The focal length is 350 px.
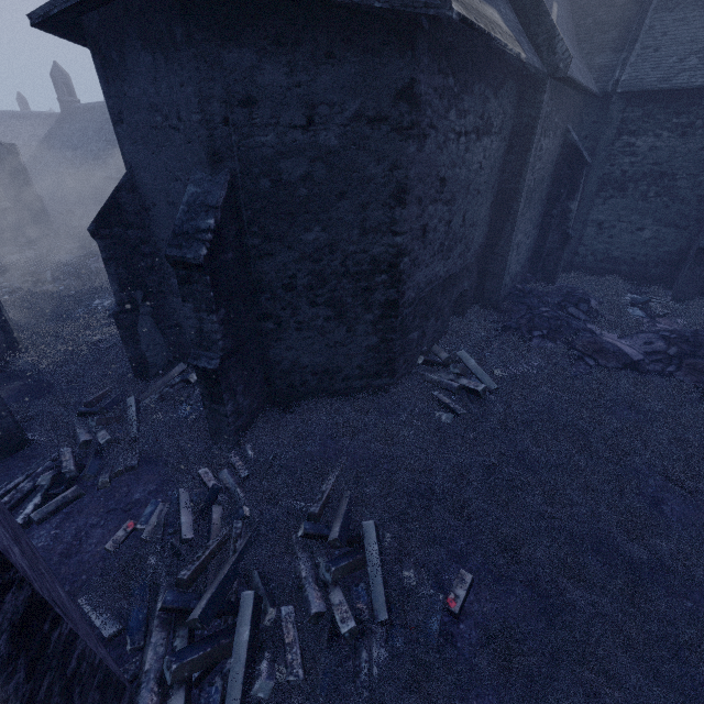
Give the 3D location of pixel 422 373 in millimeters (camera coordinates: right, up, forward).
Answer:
(1828, -553, 9070)

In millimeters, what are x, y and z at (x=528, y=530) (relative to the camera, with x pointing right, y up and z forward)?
(2780, -2815, 5543)

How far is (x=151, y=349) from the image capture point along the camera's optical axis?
871cm

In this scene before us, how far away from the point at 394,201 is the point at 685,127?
13.2 m

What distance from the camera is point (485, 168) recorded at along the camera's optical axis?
9.19m

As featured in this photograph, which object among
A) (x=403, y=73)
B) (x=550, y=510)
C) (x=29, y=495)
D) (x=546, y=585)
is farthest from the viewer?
(x=29, y=495)

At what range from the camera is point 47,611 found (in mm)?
2781

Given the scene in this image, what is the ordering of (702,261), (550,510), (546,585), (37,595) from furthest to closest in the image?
(702,261) → (550,510) → (546,585) → (37,595)

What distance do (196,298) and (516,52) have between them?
7915mm

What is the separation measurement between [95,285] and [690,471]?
19.8 m

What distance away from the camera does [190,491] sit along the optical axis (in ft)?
20.1

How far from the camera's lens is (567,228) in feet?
44.6

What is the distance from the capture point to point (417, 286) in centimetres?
798

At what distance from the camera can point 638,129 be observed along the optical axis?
12867 mm

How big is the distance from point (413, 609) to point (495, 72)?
34.3 ft

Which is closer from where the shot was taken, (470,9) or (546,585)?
(546,585)

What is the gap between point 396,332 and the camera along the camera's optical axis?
25.7 ft

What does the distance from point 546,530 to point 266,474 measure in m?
4.87

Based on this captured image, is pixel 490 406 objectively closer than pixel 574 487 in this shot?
No

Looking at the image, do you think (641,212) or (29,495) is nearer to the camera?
(29,495)

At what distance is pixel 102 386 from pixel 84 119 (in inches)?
1805

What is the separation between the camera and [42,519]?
598cm

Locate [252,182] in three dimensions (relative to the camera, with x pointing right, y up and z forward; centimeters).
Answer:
(-163, 278, 575)
